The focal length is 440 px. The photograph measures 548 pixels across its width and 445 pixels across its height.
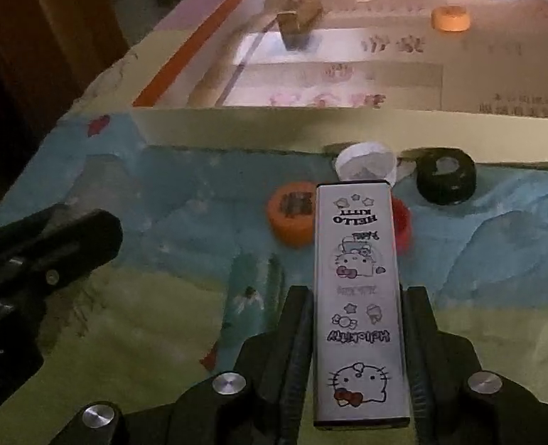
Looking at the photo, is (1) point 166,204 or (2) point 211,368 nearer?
(2) point 211,368

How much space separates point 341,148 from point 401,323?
13.9cm

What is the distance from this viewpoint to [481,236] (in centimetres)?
18.3

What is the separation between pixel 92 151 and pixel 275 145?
0.147 meters

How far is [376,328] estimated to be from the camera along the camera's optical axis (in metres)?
0.113

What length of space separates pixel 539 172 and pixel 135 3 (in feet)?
9.336

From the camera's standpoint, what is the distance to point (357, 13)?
0.339 meters

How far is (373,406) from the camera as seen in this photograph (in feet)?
0.331

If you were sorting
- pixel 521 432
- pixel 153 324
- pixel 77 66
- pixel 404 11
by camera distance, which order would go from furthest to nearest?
pixel 77 66
pixel 404 11
pixel 153 324
pixel 521 432

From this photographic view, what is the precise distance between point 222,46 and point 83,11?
0.148 meters

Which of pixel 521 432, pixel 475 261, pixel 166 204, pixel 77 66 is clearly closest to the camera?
pixel 521 432

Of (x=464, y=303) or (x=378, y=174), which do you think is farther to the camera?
(x=378, y=174)

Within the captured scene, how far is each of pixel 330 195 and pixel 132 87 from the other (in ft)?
0.887

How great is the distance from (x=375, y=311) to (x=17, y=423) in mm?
193

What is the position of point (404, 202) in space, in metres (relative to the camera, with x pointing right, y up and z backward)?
(0.063, 0.010, -0.207)

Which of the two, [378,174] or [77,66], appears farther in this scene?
[77,66]

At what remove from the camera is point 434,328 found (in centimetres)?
9.4

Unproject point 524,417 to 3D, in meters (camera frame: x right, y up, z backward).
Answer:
(0.041, -0.035, -0.061)

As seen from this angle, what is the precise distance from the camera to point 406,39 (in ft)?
0.953

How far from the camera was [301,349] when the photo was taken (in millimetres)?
98

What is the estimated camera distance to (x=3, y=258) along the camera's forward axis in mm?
127

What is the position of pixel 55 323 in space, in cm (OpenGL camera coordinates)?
(-12.1, -5.6, -21.4)

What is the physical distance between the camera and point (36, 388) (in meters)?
0.192
